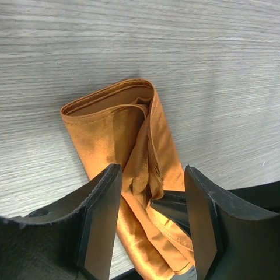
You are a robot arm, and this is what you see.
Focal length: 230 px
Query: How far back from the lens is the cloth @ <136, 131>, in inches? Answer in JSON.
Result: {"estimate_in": 7.4}
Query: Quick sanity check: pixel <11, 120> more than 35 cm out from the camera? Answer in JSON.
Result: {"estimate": false}
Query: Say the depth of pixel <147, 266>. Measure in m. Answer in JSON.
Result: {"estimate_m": 0.276}
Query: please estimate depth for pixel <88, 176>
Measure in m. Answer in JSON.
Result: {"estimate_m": 0.200}
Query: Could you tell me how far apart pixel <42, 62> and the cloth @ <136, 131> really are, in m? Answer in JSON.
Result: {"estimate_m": 0.082}
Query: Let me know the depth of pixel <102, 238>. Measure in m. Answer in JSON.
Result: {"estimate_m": 0.095}
